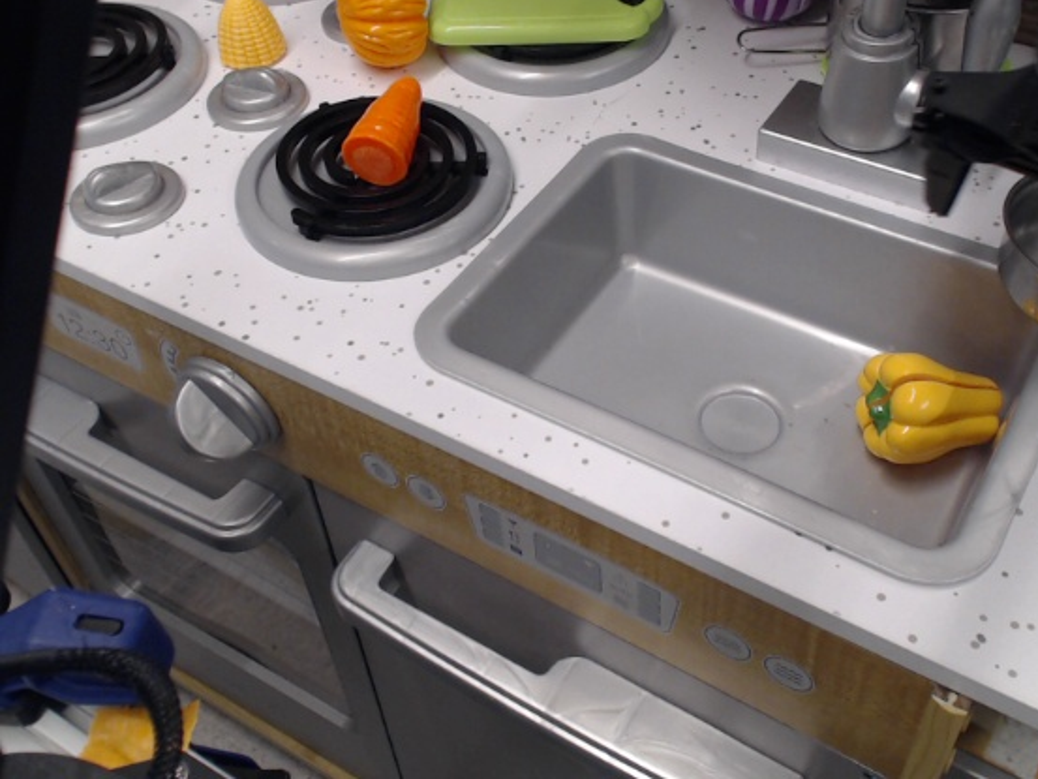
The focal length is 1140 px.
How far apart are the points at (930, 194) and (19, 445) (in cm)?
38.5
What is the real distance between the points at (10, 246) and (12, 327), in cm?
1.2
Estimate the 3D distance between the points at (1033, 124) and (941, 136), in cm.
3.9
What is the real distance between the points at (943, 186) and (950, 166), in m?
0.017
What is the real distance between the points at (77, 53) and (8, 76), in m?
0.008
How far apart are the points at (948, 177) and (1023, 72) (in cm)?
4.8
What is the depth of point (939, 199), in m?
0.471
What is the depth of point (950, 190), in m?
0.460
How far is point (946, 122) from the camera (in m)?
0.437
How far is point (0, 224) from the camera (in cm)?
14.1
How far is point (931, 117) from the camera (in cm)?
44.3
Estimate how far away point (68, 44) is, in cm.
13.5
